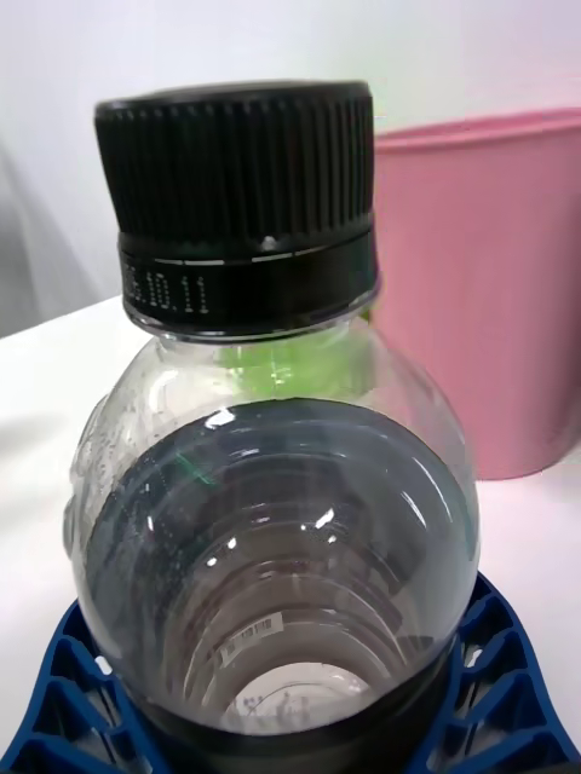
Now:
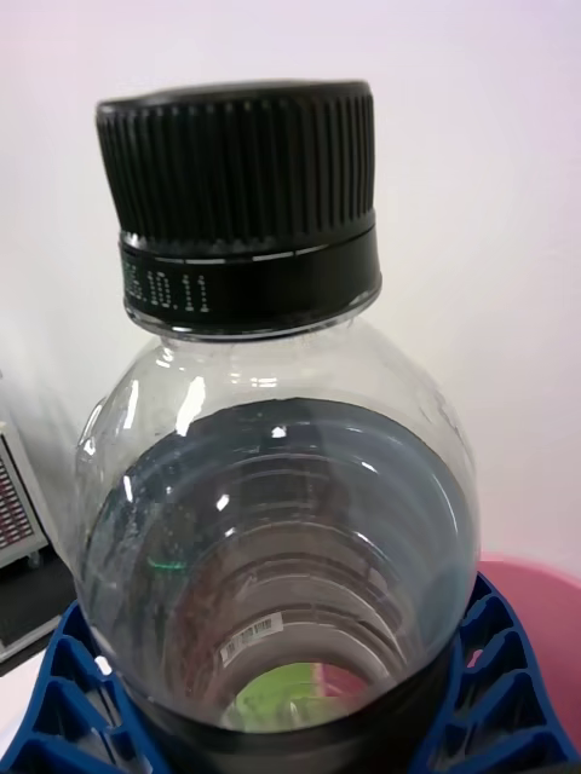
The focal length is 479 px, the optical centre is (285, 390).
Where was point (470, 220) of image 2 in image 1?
out of view
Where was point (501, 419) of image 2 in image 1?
out of view
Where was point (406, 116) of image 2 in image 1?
out of view
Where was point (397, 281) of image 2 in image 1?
out of view
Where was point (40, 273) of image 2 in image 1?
out of view
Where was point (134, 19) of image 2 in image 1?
out of view
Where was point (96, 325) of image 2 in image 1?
out of view
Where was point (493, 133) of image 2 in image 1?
out of view
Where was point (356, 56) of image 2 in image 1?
out of view
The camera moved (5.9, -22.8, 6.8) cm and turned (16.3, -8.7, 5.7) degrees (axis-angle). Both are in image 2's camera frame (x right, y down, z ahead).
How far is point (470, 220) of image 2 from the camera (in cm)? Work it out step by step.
Same point in image 1: out of view, so can't triangulate
Depth by eye ~ 25.3 cm
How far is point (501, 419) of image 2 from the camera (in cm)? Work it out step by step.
Same point in image 1: out of view, so can't triangulate
Depth by eye ~ 28.0 cm
